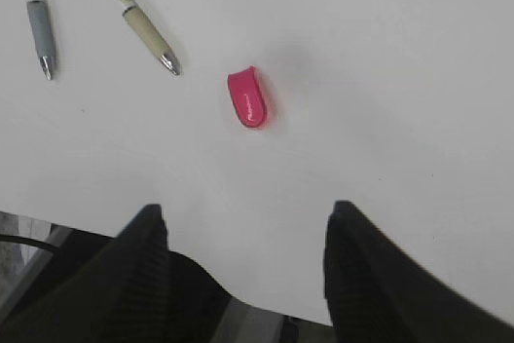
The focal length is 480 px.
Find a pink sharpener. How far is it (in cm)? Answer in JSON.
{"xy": [248, 97], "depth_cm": 28.6}
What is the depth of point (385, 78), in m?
0.306
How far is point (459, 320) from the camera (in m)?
0.070
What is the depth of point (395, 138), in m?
0.307
